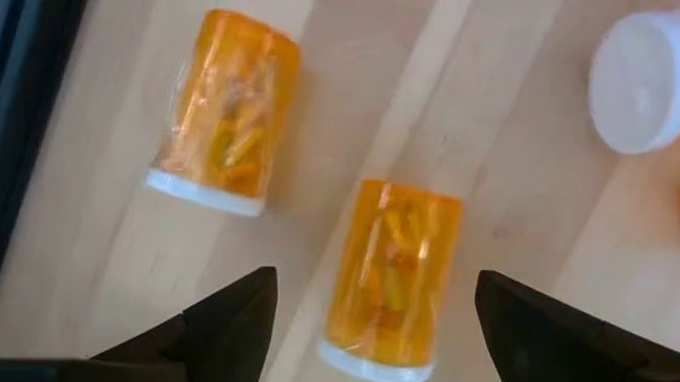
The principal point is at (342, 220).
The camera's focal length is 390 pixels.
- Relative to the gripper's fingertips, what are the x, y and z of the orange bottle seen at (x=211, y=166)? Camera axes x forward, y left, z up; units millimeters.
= (27, 56, 38)
